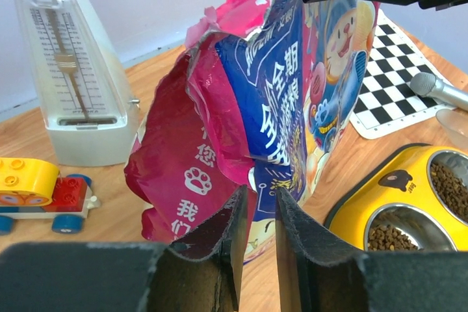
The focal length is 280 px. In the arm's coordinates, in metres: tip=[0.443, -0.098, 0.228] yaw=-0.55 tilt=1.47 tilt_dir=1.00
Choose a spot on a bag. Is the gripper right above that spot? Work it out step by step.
Bag: at (246, 120)
Going straight down, the gripper lands at: (224, 271)
Offset right in the image ≈ -0.015 m (measured in the arm's xy plane; from this camera angle, the point appears right of the landing spot)
Offset up in the image ≈ 0.012 m
Image right, in the arm's axes = (cos(yaw), sin(yaw)) = (cos(-0.55), sin(-0.55)) = (0.853, -0.523)
Image up, in the arm's axes = (-sin(yaw), cos(yaw)) = (0.523, 0.853)
Move = offset right · image right + offset up · image up = -0.015 · (0.853, -0.523) + 0.012 · (0.523, 0.853) = (-0.007, 0.018) m
Goal = tip + move = (0.443, -0.098) + (-0.007, 0.018) = (0.436, -0.080) m
Length of the move = √((-0.007)² + 0.018²) = 0.019 m
Lined up (within 0.02 m)? 0.019 < 0.02, so yes
